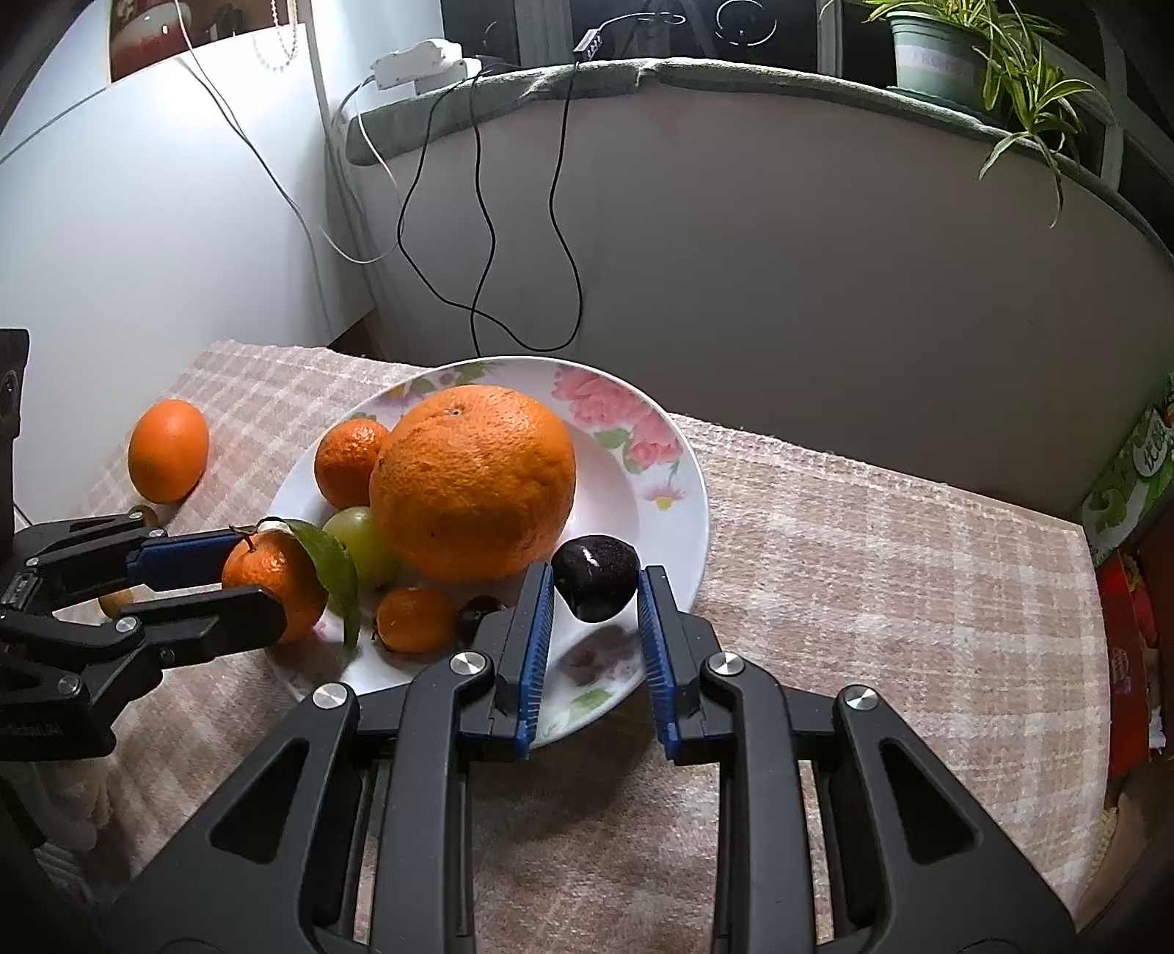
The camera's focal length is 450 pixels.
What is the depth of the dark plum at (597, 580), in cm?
12.7
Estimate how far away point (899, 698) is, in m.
0.118
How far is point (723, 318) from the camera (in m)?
0.470
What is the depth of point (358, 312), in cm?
63.6
